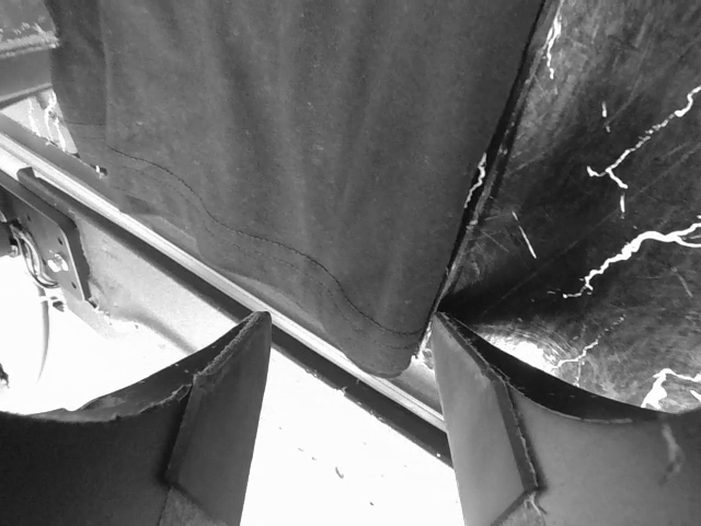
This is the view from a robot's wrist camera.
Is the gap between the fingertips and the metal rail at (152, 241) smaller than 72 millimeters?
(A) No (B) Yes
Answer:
(A)
